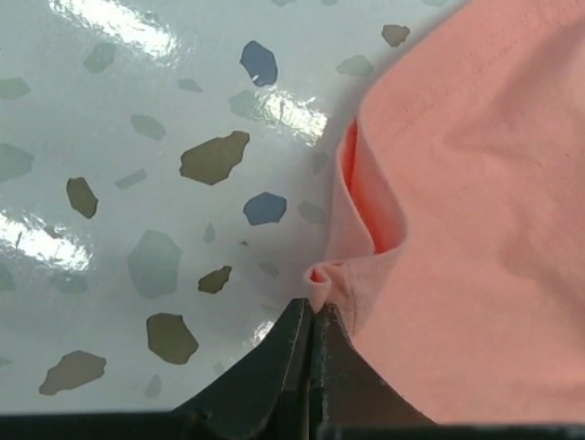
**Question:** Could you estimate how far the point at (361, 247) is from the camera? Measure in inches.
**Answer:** 7.1

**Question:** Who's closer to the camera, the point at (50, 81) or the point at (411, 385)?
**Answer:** point at (50, 81)

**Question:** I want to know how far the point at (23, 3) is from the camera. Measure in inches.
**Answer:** 6.6

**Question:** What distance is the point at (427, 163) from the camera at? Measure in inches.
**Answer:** 7.7

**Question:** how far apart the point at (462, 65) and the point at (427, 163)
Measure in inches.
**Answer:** 1.6

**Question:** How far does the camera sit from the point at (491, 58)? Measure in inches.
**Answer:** 7.6

